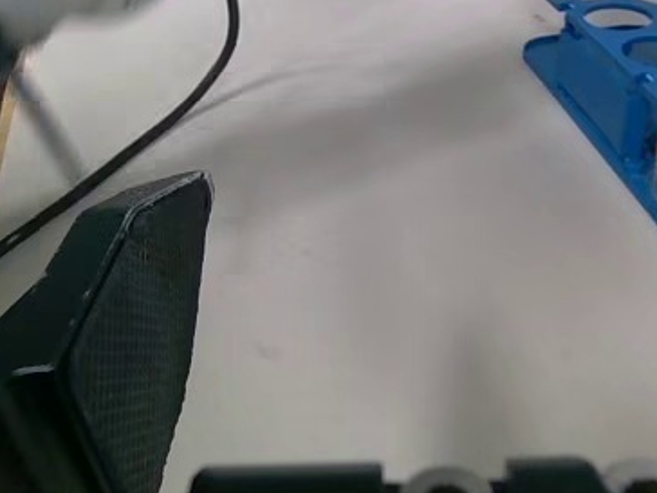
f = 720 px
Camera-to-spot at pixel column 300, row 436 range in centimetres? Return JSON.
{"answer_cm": 19.9}

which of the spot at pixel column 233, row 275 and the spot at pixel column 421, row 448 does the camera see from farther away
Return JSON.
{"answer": "spot at pixel column 233, row 275"}

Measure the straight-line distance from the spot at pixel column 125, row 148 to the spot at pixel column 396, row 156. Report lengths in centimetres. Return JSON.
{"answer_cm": 11.8}

